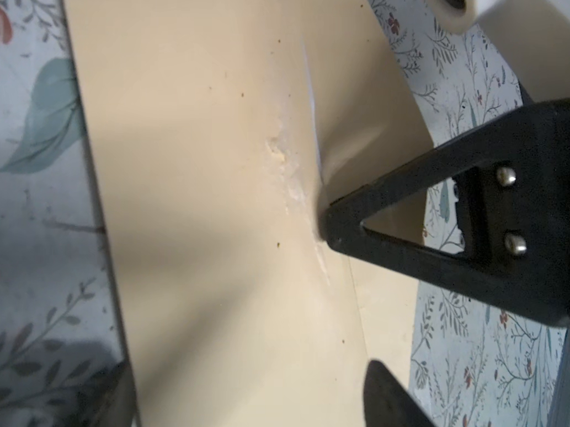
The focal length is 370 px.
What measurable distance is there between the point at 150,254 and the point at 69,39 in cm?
5.9

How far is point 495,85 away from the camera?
1.357ft

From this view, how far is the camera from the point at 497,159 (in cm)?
12.8

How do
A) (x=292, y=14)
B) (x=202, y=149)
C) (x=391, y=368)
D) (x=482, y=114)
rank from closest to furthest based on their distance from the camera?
(x=202, y=149)
(x=292, y=14)
(x=391, y=368)
(x=482, y=114)

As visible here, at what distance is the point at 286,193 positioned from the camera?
0.147 m

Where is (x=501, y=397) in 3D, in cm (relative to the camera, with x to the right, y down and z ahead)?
(16.6, 13.1, 32.5)

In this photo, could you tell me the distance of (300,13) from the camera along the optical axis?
0.537ft

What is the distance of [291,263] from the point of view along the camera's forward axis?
0.484ft

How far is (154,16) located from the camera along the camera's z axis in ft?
0.355

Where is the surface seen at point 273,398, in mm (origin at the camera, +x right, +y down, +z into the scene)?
(-5, 60, 138)

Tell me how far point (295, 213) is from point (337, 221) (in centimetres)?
1.7

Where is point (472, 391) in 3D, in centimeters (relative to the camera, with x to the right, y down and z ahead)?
(12.4, 11.0, 28.0)

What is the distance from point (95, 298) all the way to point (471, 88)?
35.7cm

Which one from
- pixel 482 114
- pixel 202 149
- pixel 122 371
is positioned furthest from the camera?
pixel 482 114

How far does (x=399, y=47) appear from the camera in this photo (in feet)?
0.793

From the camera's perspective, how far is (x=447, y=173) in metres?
0.135

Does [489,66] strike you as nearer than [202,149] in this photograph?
No

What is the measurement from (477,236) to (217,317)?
109mm

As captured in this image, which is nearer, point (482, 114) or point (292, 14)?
point (292, 14)

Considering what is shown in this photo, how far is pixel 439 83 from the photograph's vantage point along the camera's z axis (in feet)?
0.952

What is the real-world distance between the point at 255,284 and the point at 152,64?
77 millimetres

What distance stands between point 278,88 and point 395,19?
0.140m
